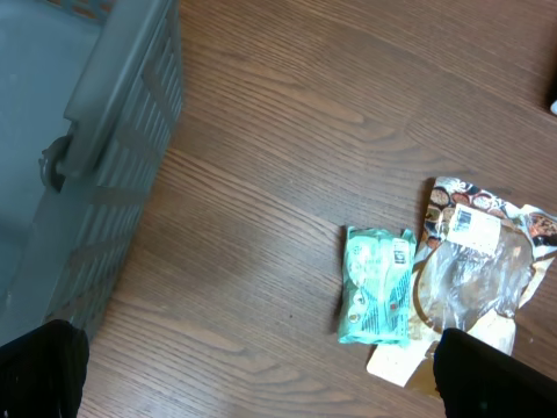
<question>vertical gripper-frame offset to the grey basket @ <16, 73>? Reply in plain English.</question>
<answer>About 1.2 in up.</answer>
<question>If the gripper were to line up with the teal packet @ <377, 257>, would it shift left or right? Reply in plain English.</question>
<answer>Right, that's it.</answer>
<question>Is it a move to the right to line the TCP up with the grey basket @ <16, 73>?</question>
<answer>Nope</answer>
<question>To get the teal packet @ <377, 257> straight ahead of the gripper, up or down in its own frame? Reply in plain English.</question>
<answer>The gripper should go down.</answer>
